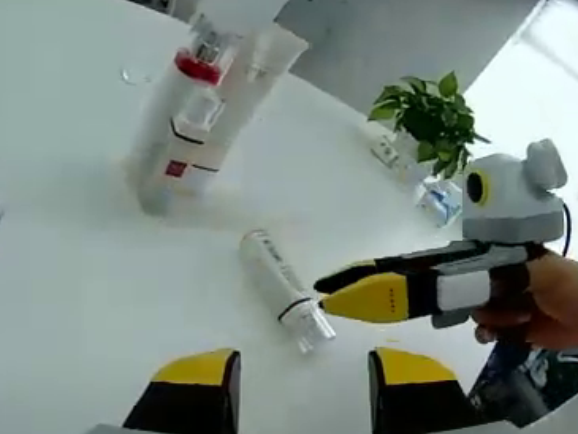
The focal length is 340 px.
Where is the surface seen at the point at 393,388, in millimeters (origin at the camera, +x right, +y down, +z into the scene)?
(29, 48, 82)

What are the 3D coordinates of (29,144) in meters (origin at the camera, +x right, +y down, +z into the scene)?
(-0.236, -0.061, 0.231)

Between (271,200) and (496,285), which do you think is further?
(271,200)

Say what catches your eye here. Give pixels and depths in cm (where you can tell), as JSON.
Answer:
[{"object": "white worktop", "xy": [16, 114]}, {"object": "tube", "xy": [247, 83], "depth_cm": 27.5}, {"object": "plant", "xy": [428, 114], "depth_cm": 92.0}]

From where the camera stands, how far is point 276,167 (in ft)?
1.680

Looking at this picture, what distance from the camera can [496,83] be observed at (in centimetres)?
198.0

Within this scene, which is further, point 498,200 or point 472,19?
point 472,19

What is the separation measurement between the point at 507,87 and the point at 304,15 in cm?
213.6

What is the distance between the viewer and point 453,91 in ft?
3.208

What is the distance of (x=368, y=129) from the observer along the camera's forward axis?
1334 millimetres

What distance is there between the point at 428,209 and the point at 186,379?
35.61 inches

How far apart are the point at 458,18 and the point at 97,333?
2.945 m

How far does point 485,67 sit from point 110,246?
2646mm

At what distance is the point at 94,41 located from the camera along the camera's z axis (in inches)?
17.49

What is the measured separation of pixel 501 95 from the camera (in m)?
1.966

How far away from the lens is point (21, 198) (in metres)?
0.196

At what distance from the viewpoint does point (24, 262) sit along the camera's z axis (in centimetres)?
16.9

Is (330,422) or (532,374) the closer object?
(330,422)
